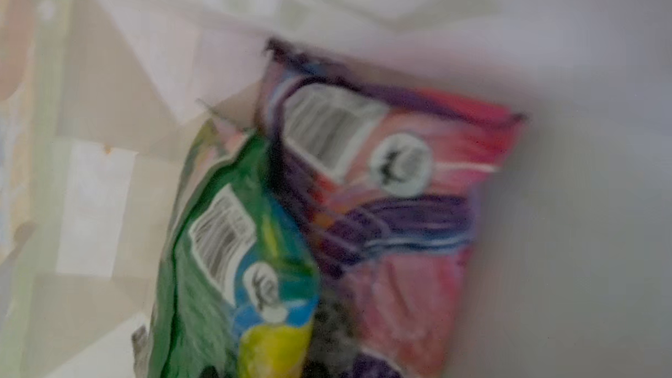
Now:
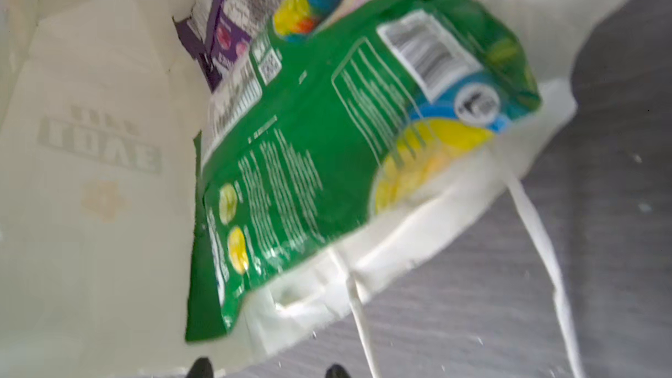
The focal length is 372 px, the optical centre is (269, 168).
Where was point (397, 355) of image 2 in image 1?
out of view
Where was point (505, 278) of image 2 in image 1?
out of view
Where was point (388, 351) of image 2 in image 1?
out of view
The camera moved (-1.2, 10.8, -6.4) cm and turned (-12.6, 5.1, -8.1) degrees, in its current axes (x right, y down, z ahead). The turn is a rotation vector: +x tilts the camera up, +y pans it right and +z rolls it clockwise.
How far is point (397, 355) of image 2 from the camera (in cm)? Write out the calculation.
Same point in image 1: out of view, so can't triangulate
Estimated depth ~ 17.6 cm
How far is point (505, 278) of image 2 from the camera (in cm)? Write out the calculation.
Same point in image 1: out of view, so can't triangulate
Estimated depth ~ 14.2 cm
